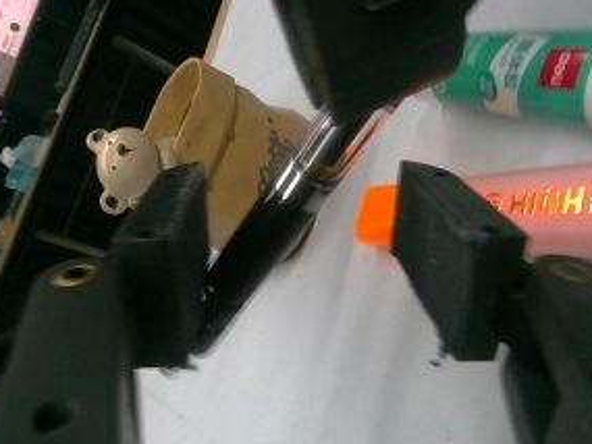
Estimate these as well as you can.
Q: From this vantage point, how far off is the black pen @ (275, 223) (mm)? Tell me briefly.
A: Its depth is about 84 millimeters.
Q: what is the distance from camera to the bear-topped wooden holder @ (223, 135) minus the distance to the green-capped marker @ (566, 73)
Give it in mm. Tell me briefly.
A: Just about 74 millimeters.
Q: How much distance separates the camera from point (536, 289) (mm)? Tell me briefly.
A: It's roughly 68 millimeters from the lens.
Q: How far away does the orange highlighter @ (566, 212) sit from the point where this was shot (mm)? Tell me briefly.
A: It's roughly 116 millimeters from the lens.
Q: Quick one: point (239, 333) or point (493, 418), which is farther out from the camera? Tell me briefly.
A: Point (239, 333) is more distant.
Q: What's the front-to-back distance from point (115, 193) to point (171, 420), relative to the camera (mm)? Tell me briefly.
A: Point (171, 420) sits 94 millimeters further back.
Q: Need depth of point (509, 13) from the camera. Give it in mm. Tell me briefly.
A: Somewhere near 173 millimeters.
